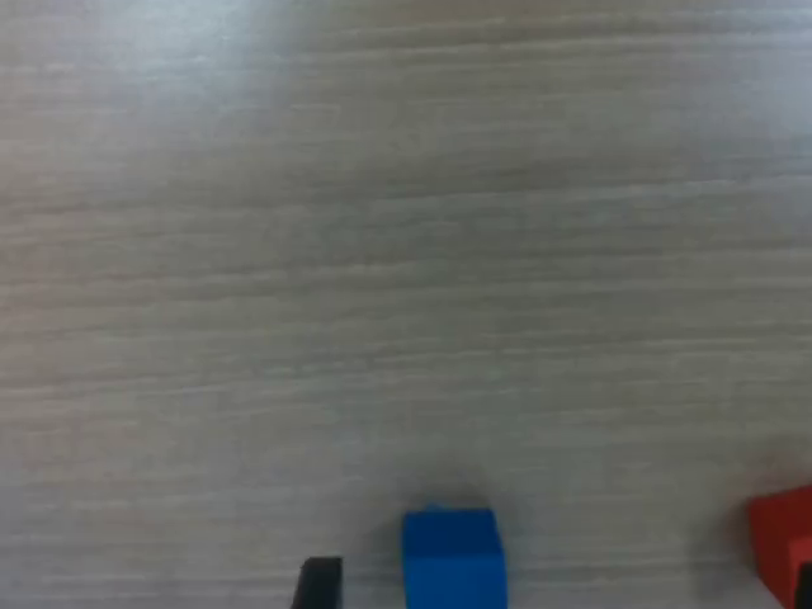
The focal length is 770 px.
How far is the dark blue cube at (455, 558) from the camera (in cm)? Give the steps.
Real span ≈ 2.5 cm
Opposite edges: (402, 558), (504, 558)
Apparent span = 504 − 402 = 102 px
Distance from the camera = focal length × real span / apparent span = 770 × 2.5 / 102 = 18.9 cm
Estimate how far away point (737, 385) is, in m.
0.211
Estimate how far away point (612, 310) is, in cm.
20.7
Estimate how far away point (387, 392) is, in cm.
21.0
